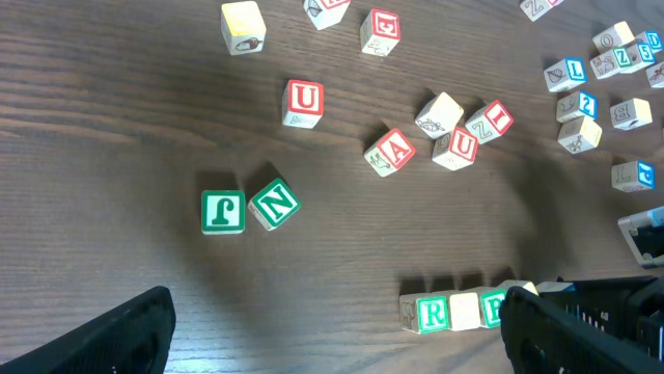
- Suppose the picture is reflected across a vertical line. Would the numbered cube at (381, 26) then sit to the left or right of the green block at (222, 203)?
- left
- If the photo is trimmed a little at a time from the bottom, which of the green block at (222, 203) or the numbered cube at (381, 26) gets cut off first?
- the green block
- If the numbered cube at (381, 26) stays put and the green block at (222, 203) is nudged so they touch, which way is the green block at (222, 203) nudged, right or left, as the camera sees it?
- right
